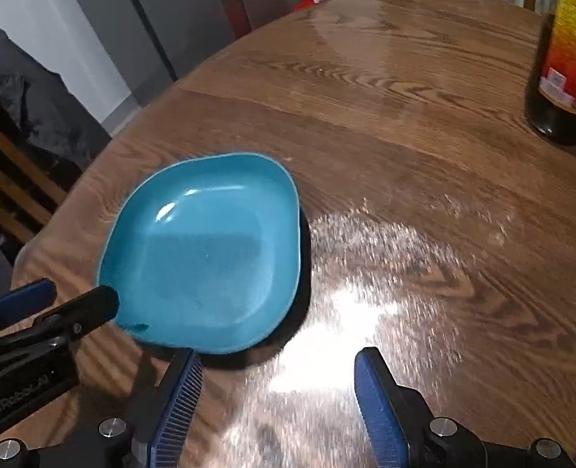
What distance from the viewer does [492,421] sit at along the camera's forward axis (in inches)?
5.85

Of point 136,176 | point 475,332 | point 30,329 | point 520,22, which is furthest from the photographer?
point 520,22

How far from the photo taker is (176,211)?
0.25 m

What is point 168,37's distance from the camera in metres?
1.13

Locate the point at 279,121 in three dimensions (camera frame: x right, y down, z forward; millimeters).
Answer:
(-6, -89, 287)

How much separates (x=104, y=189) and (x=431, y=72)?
0.30 m

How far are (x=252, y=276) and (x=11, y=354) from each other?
140mm

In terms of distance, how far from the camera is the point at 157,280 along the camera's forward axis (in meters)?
0.23

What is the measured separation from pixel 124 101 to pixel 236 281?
1.77m

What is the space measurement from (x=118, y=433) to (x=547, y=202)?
0.26 m

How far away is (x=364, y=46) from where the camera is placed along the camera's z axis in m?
0.33

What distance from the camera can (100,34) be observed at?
1326 millimetres

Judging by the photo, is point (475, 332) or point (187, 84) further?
point (187, 84)

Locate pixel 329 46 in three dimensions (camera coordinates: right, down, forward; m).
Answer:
(0.041, -0.187, 0.336)

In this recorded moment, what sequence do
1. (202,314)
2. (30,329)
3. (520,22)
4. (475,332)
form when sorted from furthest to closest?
(520,22) → (202,314) → (475,332) → (30,329)

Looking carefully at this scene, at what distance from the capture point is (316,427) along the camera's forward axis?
0.548ft

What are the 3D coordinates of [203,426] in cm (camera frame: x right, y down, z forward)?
(-4.5, 10.3, 17.7)

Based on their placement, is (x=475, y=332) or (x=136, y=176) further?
(x=136, y=176)

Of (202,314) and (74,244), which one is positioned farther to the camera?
(74,244)

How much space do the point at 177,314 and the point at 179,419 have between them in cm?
13.1

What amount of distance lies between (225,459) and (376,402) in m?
0.12

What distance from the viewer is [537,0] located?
714 millimetres

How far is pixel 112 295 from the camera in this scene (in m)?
0.17
